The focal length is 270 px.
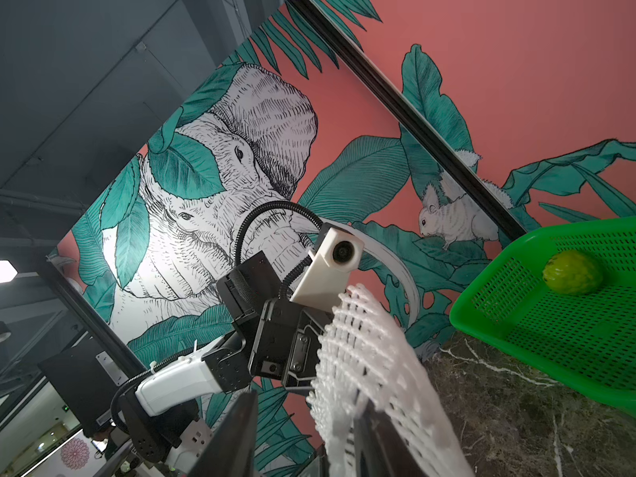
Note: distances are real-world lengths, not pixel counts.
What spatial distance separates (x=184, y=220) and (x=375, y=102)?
616 millimetres

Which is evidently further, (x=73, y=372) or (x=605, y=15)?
(x=73, y=372)

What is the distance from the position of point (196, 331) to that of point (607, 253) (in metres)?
0.898

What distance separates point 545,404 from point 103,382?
41.46 inches

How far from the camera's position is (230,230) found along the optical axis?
2.425 feet

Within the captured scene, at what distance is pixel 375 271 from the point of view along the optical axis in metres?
0.752

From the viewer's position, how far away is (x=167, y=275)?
2.424 ft

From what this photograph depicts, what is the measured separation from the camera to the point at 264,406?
2.456 ft

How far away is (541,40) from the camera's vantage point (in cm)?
42.9

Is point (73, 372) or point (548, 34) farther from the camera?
point (73, 372)

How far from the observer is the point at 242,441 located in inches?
2.76

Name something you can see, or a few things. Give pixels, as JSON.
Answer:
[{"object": "net", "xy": [373, 359]}]

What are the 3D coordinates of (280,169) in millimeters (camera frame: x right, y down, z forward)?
(-105, -178, 743)

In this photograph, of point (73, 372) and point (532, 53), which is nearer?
point (532, 53)

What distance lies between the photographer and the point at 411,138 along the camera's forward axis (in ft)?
2.510

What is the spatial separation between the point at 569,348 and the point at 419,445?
20.81 inches

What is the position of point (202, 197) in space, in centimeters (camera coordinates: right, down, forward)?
(-32.6, -10.6, 73.4)

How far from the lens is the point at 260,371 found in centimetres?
23.2
